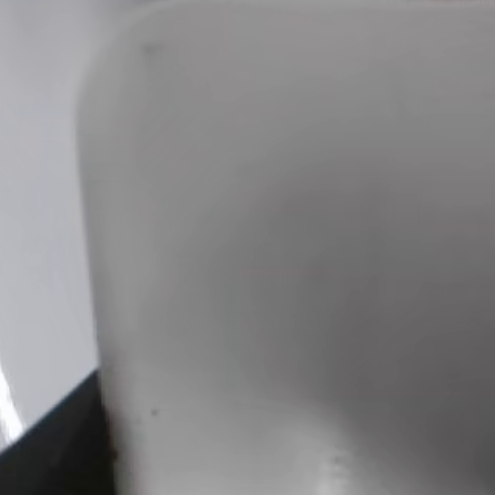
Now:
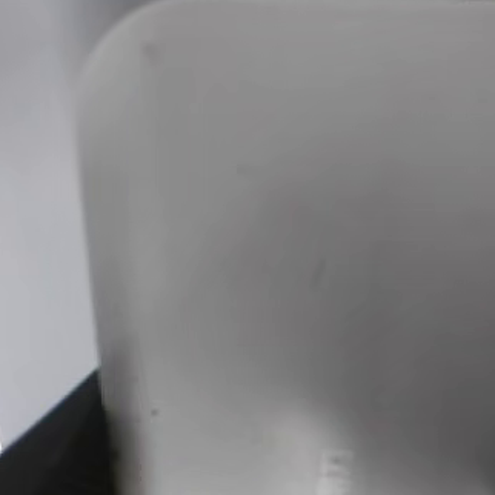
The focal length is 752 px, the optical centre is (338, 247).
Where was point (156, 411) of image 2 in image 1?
moved
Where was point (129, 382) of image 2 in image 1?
moved
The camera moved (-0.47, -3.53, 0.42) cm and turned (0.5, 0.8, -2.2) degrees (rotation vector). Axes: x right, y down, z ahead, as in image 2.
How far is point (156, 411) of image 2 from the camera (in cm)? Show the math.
Same point in image 1: it moved, so can't triangulate
Depth: about 10.2 cm
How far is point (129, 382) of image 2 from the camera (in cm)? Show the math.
Same point in image 1: it moved, so can't triangulate
Depth: about 10.1 cm
